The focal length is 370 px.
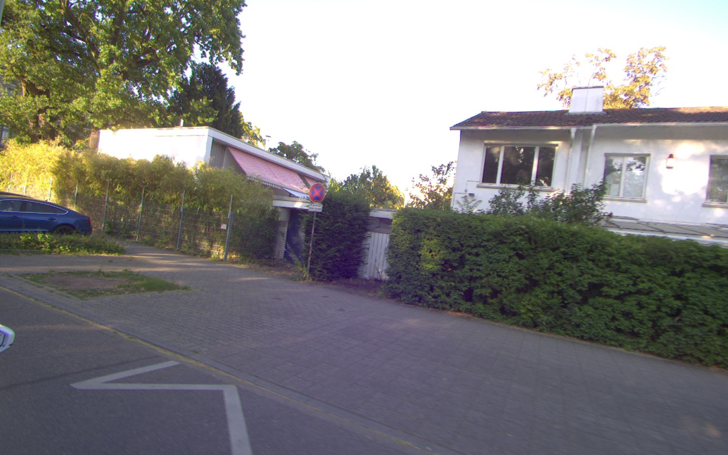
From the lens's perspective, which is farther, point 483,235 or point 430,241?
point 430,241

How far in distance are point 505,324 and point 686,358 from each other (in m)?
3.27

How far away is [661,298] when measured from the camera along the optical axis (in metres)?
7.44

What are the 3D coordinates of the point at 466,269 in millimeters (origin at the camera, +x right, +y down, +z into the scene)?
(2438, 724, 9041)

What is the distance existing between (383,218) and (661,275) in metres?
8.06

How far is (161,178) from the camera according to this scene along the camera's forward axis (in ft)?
51.1

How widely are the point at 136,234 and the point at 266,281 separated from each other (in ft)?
28.6

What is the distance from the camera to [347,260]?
12.9 meters

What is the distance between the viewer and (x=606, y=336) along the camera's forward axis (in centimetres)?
770

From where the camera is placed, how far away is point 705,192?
1157cm

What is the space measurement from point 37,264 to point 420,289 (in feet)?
29.6

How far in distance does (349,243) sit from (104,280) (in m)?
6.70

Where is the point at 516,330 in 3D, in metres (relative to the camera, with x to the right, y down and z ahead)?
(3.28, 1.93, 8.14)

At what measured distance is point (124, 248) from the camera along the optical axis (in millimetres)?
12132

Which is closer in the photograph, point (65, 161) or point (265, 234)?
point (265, 234)

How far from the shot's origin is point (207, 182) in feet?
46.3

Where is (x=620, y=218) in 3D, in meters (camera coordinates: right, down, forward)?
(7.85, -0.58, 11.56)

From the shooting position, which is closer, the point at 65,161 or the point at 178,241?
the point at 178,241

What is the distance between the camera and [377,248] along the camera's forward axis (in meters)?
13.5

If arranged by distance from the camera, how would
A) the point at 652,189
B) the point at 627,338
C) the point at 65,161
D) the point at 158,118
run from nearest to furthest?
the point at 627,338
the point at 652,189
the point at 65,161
the point at 158,118

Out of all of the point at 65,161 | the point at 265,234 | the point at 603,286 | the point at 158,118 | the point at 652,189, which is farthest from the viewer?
the point at 158,118

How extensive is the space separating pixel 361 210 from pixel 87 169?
13.3m

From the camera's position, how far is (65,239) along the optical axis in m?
11.0
